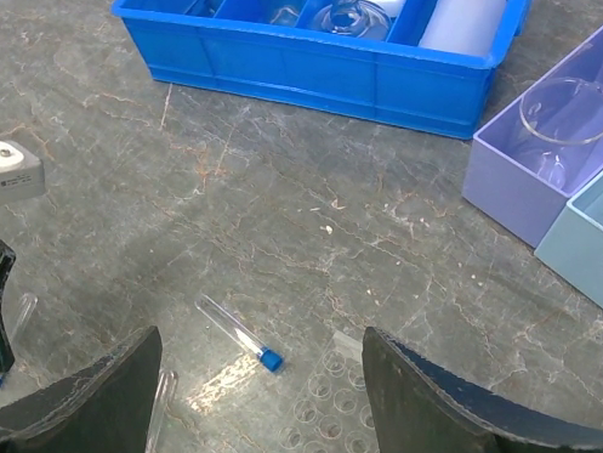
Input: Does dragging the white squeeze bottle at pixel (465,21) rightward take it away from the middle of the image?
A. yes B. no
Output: A
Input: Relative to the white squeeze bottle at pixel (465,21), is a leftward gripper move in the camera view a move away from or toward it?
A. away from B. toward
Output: A
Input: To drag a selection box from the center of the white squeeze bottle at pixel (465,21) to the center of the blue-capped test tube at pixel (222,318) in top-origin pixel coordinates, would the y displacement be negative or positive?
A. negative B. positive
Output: B
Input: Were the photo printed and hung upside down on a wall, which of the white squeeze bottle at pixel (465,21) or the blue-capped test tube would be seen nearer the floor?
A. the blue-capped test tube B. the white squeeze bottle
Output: B
